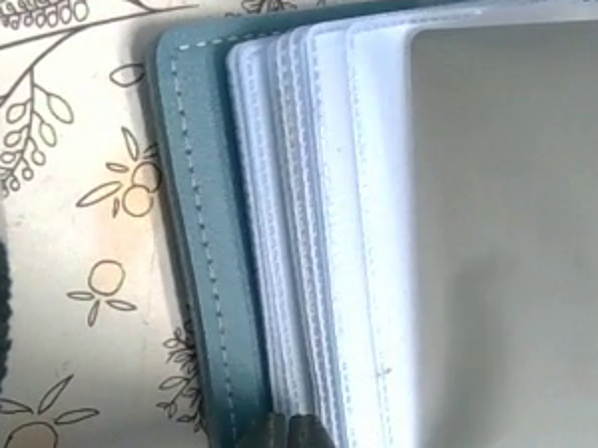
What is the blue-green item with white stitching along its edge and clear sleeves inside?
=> A card holder
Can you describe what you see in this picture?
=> A blue-green holder with white stitching and several clear plastic sleeves lies open on a pale surface printed with line drawings of fruit and leaves, with a dark gripper tip at the bottom edge.
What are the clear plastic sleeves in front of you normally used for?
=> Holding cards or photos
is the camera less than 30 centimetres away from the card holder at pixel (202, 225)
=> Yes.
